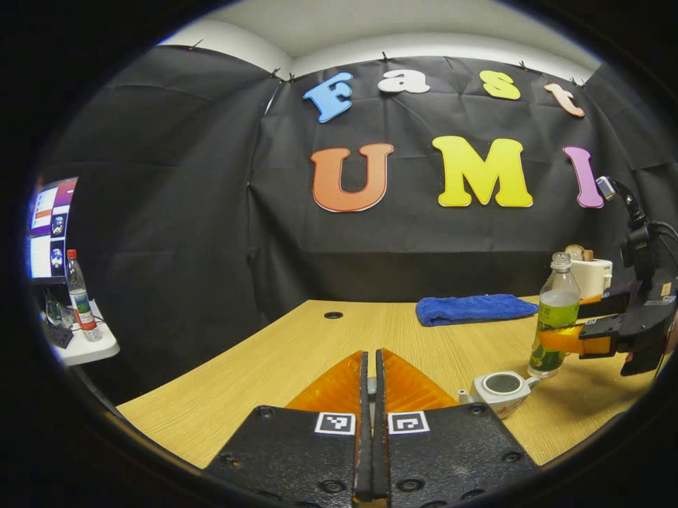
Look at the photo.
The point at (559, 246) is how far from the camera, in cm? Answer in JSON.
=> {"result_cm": 46.3}
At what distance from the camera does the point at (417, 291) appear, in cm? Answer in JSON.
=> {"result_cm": 66.2}
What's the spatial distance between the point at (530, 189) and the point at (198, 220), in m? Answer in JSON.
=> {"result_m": 1.111}
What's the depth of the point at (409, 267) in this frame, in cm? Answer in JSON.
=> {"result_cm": 66.1}
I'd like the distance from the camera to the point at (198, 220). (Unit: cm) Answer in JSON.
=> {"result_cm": 63.0}
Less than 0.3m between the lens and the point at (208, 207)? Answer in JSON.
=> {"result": false}
